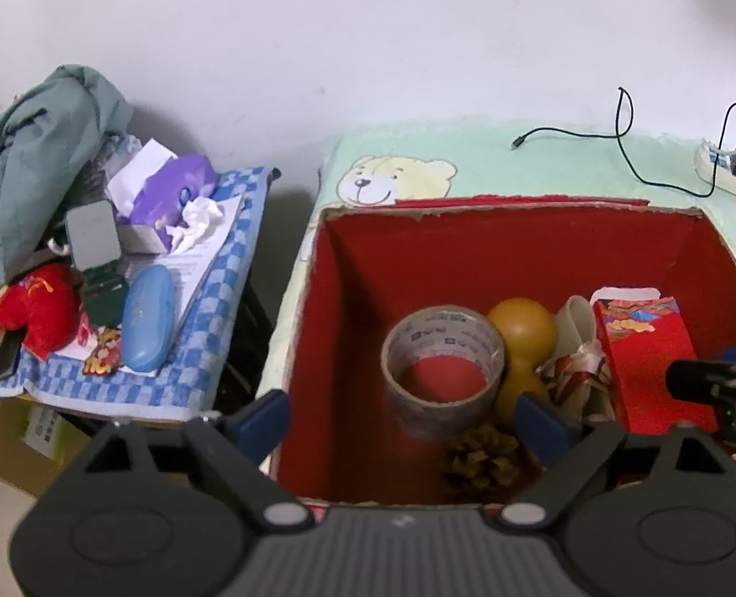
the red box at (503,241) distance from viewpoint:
27 cm
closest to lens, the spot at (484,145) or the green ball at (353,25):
green ball not found
